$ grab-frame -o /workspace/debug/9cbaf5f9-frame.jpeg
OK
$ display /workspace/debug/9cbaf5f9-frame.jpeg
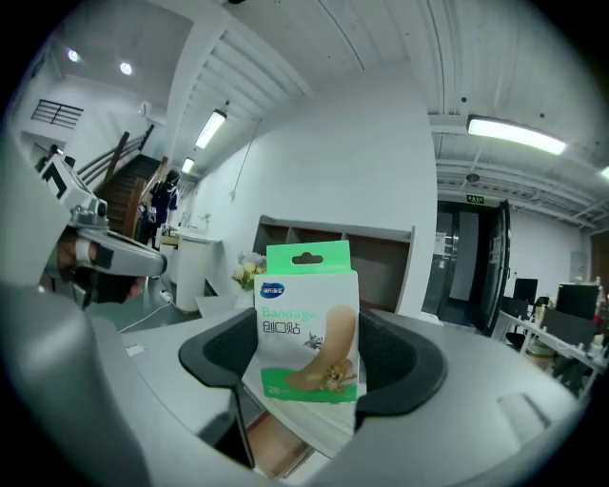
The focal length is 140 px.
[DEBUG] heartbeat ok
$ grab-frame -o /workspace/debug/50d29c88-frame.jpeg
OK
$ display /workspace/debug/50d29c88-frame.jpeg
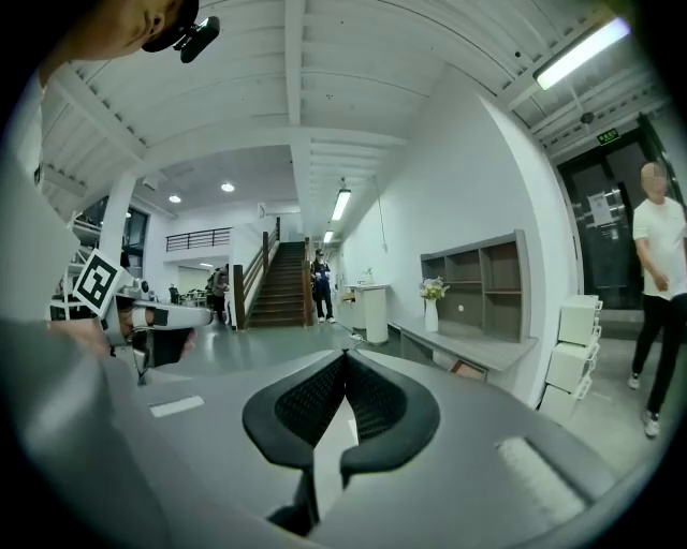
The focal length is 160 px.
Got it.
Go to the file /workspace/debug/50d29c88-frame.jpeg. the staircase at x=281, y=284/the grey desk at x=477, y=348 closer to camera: the grey desk
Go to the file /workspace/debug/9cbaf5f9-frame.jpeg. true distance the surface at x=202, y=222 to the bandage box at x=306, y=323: 227.1 cm
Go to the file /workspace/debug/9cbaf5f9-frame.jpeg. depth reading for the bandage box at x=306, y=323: 8.0 cm
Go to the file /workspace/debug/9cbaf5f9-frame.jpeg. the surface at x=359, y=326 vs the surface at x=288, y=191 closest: the surface at x=359, y=326
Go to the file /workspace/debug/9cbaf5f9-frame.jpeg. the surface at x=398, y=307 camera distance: 40.5 cm
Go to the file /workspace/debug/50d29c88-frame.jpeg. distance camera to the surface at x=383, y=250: 250.0 cm
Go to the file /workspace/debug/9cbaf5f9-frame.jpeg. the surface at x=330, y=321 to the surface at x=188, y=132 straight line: 382.8 cm
